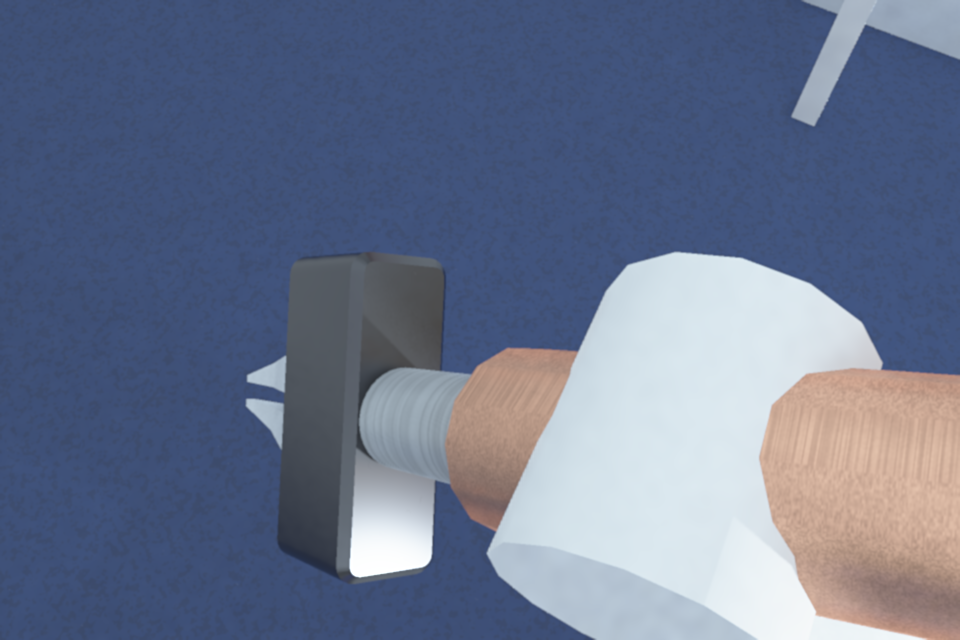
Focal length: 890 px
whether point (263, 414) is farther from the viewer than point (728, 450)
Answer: Yes
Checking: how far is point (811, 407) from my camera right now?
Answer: 208 mm
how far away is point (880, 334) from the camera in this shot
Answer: 1706 mm
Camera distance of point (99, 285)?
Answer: 1747 mm
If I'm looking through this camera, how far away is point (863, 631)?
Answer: 769 mm
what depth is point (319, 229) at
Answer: 1815 mm
